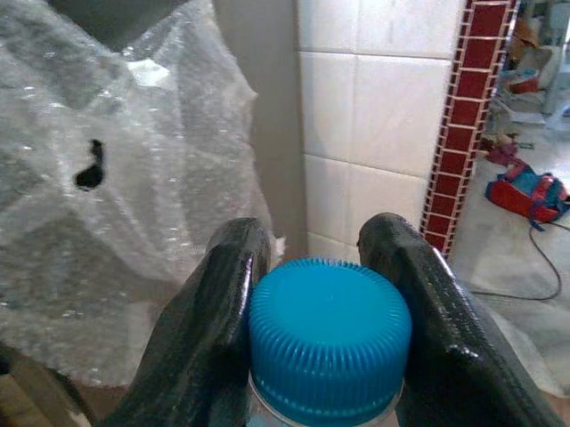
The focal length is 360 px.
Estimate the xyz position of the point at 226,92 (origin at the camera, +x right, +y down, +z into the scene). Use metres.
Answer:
(-0.071, -0.143, 0.449)

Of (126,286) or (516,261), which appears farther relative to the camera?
(516,261)

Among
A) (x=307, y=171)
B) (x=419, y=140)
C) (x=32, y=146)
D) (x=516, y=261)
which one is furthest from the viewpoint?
(x=516, y=261)

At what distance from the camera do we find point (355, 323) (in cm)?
6.2

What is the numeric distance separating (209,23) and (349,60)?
13.55 inches

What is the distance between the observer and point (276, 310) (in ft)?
0.211

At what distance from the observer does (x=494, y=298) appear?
1020 mm

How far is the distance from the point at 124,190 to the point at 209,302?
282 mm

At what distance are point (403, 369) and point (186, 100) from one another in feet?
1.173

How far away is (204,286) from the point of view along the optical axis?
0.065 metres

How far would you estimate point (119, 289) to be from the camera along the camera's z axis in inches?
14.40

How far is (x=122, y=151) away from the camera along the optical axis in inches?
12.13

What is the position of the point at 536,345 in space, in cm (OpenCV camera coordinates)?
(63.1, 34.3, 89.8)

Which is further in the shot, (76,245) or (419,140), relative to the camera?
(419,140)

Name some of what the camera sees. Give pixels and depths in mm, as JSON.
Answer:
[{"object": "blue cap", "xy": [329, 338], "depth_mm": 59}]

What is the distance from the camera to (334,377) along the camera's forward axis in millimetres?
57

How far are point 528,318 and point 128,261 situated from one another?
103.9 cm

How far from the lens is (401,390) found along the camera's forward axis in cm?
6.8
